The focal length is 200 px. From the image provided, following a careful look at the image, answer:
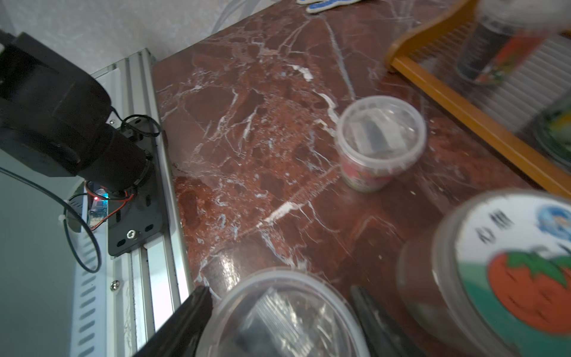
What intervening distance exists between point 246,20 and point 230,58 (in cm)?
11.3

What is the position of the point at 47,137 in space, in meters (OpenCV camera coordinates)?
(-0.186, -0.032, 0.160)

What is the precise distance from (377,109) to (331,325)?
0.532 ft

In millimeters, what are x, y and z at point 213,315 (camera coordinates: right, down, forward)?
(-25, 49, 77)

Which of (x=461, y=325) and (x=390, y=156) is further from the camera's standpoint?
(x=390, y=156)

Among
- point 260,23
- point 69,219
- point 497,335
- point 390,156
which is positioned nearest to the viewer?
point 497,335

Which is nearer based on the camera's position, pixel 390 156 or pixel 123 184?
pixel 390 156

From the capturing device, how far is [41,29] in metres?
0.36

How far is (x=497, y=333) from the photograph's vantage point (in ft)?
0.28

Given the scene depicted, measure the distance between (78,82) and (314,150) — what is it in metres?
0.24

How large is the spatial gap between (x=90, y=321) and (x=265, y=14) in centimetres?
51.7

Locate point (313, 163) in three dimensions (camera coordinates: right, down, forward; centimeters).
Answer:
(4.1, -1.8, 23.8)

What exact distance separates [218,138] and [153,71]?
0.790ft

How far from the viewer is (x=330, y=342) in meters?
0.08

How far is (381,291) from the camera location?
173 mm

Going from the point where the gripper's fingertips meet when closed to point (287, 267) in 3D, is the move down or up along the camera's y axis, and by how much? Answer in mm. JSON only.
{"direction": "down", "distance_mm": 29}

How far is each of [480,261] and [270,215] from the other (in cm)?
16.4

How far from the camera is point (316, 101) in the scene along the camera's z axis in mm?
279

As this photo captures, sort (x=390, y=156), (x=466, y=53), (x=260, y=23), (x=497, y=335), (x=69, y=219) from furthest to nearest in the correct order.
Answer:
(x=260, y=23), (x=69, y=219), (x=466, y=53), (x=390, y=156), (x=497, y=335)

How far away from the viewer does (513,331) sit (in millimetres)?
86

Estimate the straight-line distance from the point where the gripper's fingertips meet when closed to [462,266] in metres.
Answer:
0.09

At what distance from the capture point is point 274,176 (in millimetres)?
241

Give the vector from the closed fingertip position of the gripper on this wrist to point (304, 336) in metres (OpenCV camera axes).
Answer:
(0.010, 0.007, -0.016)

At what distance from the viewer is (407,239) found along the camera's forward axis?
7.29 inches

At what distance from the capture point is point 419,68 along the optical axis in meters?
0.24

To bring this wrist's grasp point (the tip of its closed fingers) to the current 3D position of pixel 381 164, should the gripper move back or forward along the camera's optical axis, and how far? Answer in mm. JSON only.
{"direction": "forward", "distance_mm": 60}

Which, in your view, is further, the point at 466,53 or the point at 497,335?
the point at 466,53
